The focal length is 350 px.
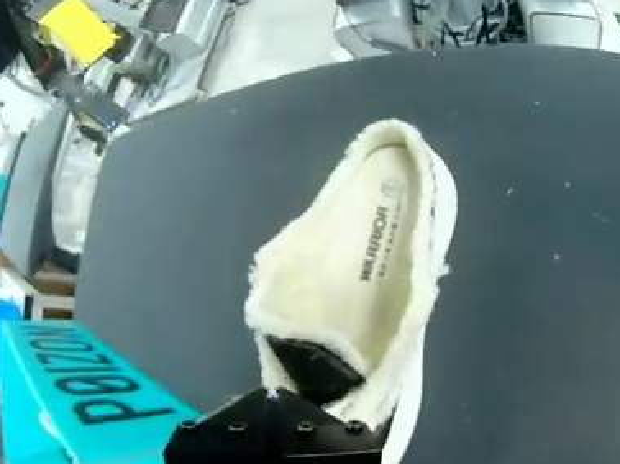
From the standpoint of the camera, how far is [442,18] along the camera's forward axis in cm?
79.4

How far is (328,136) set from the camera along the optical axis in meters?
0.30

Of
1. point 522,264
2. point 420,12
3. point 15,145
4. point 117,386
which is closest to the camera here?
point 522,264

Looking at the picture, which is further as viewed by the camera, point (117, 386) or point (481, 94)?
point (117, 386)

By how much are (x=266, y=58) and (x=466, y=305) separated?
62.86 inches

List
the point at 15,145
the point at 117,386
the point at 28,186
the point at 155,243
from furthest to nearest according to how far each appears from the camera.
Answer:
the point at 15,145 > the point at 28,186 > the point at 155,243 > the point at 117,386

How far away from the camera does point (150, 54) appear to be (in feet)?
5.99

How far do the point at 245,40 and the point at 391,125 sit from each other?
1.77 meters

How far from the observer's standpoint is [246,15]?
1708 millimetres

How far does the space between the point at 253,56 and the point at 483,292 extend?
168.3cm

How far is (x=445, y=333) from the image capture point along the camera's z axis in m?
0.21

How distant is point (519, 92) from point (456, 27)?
0.91 meters

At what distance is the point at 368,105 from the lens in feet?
0.94

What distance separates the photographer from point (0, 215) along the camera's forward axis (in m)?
1.78

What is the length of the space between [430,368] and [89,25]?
284 millimetres

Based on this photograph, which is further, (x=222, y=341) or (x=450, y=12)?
(x=450, y=12)

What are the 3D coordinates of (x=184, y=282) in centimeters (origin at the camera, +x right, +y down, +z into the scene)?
(-13.8, 5.5, 36.4)

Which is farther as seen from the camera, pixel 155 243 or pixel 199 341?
pixel 155 243

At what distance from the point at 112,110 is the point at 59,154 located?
999mm

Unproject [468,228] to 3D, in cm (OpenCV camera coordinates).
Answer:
(11.0, -0.4, 22.3)

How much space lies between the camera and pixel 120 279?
0.44 m

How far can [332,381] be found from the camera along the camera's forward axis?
166 mm

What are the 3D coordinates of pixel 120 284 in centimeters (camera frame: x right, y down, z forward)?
(-27.1, 7.1, 44.1)
